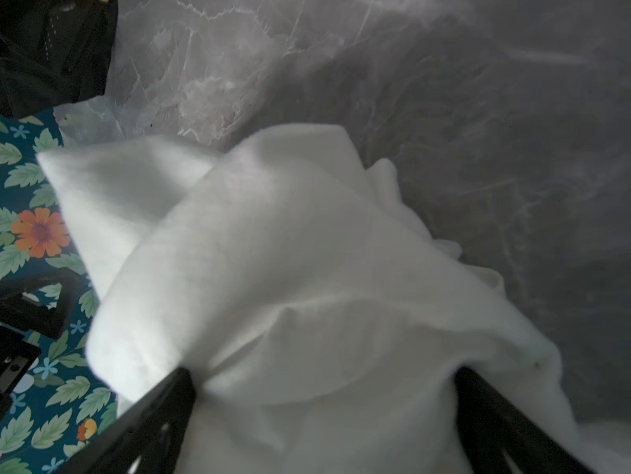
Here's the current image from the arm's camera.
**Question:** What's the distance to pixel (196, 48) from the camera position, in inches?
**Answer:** 7.6 in

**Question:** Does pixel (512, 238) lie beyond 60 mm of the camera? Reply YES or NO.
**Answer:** YES

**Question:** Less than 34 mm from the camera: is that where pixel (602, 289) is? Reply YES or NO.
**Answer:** NO

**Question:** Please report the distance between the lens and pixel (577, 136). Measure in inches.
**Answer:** 3.0 in

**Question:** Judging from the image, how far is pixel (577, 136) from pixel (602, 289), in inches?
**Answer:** 1.8 in

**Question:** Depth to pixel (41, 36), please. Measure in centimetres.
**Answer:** 24.6 cm

